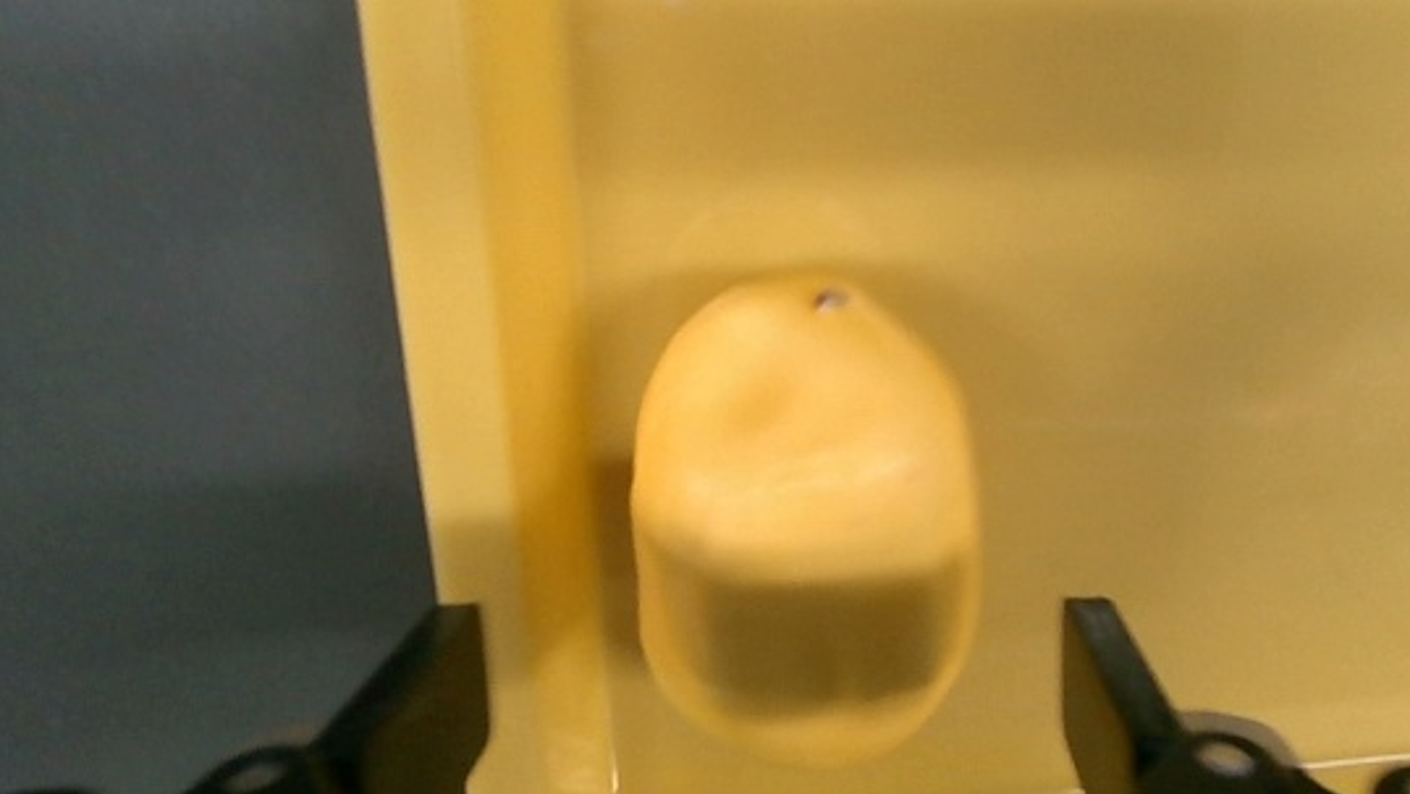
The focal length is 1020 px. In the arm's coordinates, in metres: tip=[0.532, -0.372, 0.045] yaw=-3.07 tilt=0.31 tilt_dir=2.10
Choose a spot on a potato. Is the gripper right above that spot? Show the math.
Potato: pixel (808, 514)
Where the gripper would land: (773, 638)
Offset right in the picture ≈ 0.007 m
Offset up in the picture ≈ 0.024 m
Picture right, in the arm's axes = (cos(yaw), sin(yaw)) = (cos(-3.07), sin(-3.07)) = (-0.997, -0.072)
Picture up, in the arm's axes = (-sin(yaw), cos(yaw)) = (0.072, -0.997)
Move = offset right × picture right + offset up × picture up = 0.007 × (-0.997, -0.072) + 0.024 × (0.072, -0.997) = (-0.005, -0.024) m
Target = tip + move = (0.532, -0.372) + (-0.005, -0.024) = (0.527, -0.396) m
Length of the move = √((-0.005)² + (-0.024)²) = 0.025 m
Lined up (within 0.02 m)? 0.025 ≥ 0.02, so no
